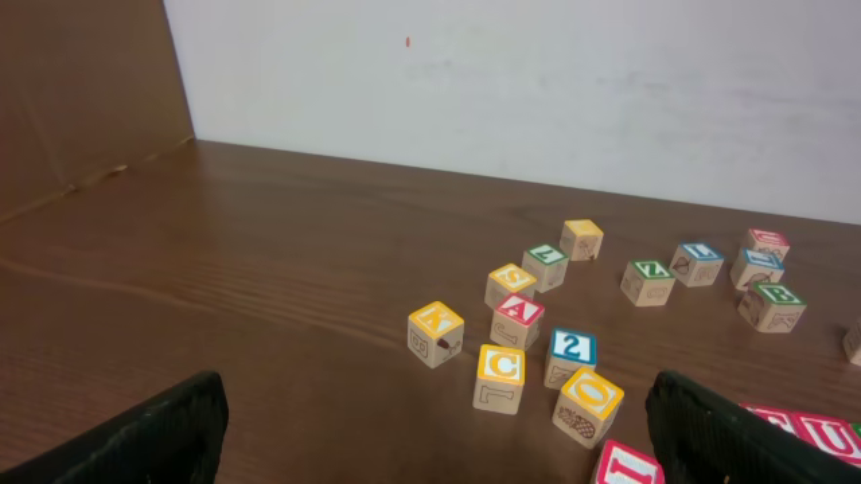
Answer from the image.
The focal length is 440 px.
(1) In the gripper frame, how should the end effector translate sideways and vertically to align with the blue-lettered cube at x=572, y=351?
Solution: 0.093 metres to the right and 0.122 metres down
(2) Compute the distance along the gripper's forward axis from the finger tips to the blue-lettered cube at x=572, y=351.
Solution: 0.159 metres
